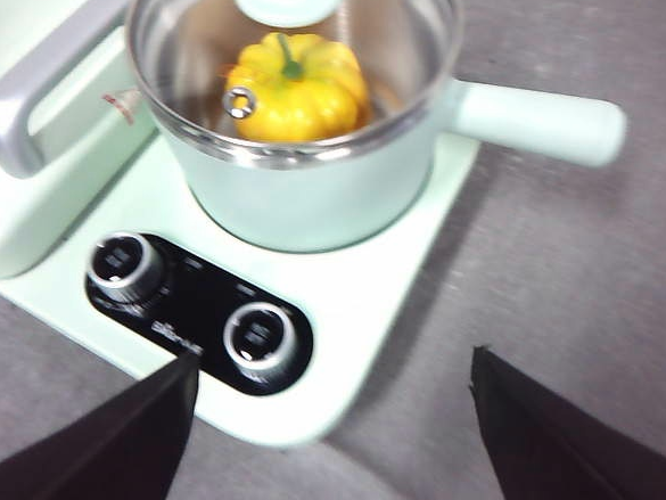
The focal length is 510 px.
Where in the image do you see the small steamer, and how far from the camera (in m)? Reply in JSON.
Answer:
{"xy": [312, 188], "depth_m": 0.230}

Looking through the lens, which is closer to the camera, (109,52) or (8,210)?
(8,210)

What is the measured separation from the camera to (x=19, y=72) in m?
0.255

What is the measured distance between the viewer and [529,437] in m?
0.092

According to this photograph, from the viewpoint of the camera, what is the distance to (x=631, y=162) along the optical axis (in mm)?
372

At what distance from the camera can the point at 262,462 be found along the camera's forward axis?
28.9cm

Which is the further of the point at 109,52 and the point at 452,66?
the point at 109,52

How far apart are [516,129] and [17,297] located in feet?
0.898

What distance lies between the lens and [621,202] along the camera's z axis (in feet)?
1.172

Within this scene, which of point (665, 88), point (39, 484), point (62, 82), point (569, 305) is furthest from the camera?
point (665, 88)

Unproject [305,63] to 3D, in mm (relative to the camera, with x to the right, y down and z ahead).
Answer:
(-15, -103, 283)

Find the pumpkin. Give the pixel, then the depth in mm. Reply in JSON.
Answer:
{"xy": [298, 85], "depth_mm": 275}

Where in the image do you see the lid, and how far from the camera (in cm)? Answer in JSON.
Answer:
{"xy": [289, 58], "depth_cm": 27.5}

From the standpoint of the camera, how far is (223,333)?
0.865 feet

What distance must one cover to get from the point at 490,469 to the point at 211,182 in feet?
0.699

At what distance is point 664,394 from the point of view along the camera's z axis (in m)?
0.298

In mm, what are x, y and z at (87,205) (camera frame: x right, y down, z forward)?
(-143, -26, 301)

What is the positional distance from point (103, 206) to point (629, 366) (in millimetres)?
324

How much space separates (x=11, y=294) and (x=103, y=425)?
0.234m

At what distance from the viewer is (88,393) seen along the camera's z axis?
1.015 feet
